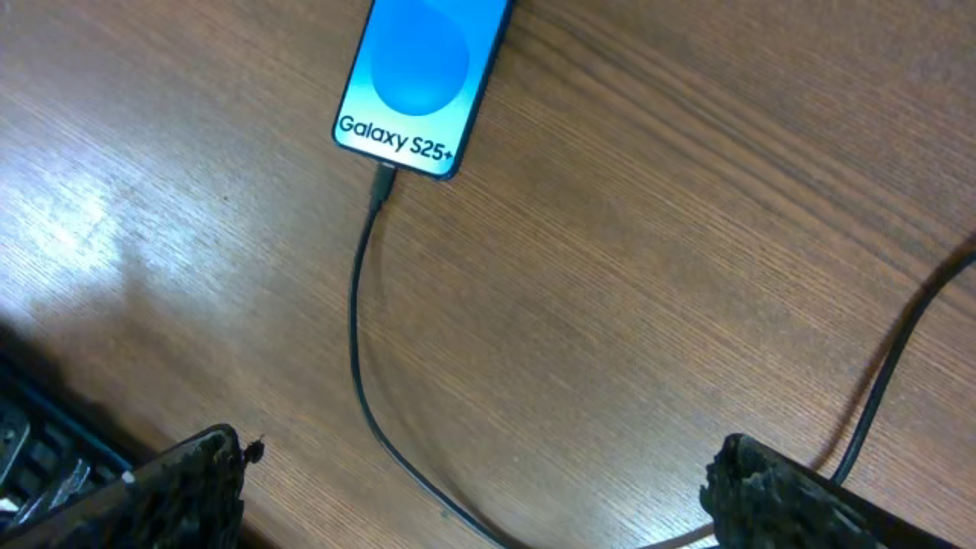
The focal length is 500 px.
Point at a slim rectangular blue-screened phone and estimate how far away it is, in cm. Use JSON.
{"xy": [432, 38], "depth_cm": 26.3}
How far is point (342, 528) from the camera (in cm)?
28.7
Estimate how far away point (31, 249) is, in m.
0.32
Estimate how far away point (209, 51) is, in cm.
29.7
